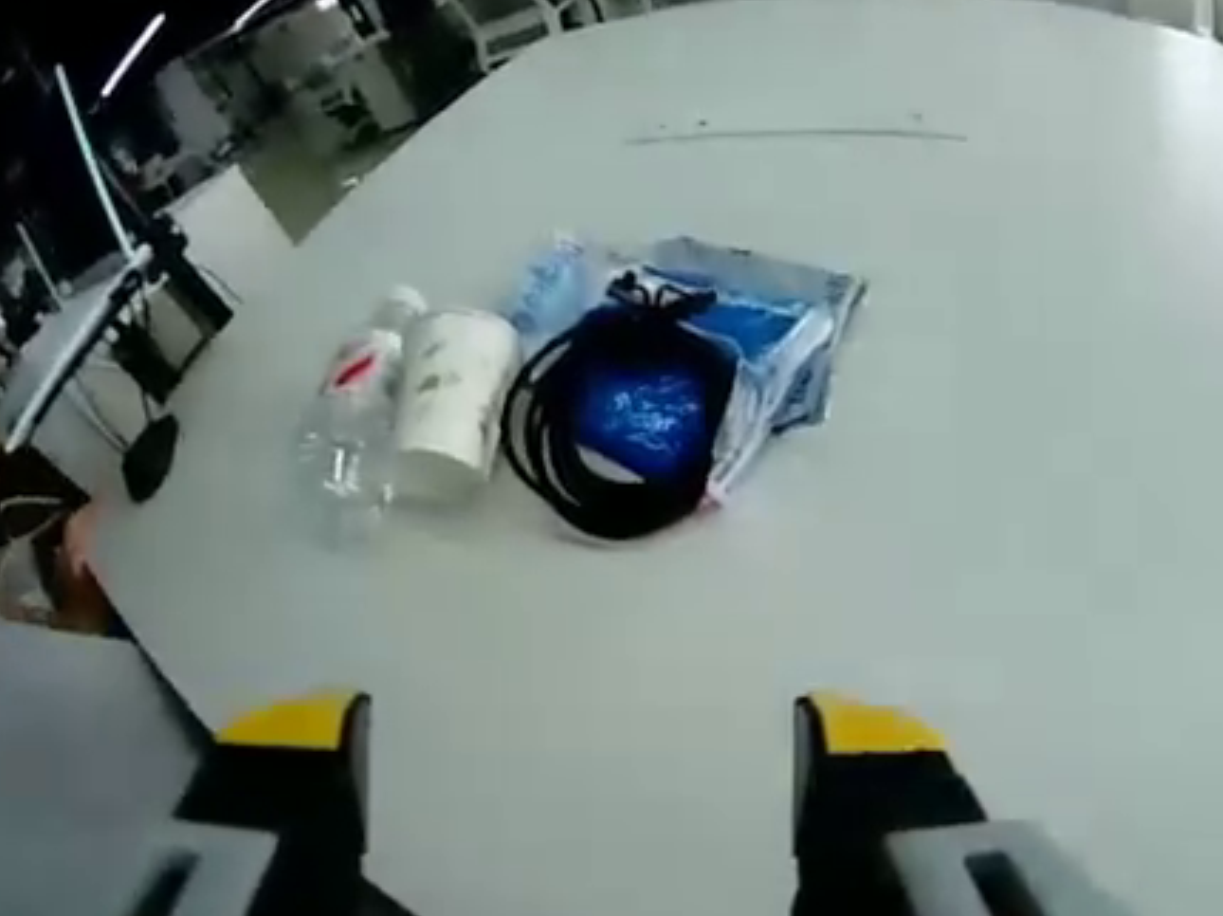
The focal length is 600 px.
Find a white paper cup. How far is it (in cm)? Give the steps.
Position in the image: (462, 362)
Opposite edges: (442, 501), (466, 312)
Size in pixels = √((466 − 442)² + (501 − 312)²) = 191 px
Physical size ≈ 9.6 cm
Depth = focal length × physical size ÷ size in pixels = 600 × 9.6 ÷ 191 = 30.2 cm
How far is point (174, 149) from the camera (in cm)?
420.6
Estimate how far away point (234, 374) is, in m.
0.53
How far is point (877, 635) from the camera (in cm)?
19.0
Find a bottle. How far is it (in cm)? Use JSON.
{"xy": [348, 430], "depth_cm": 30.2}
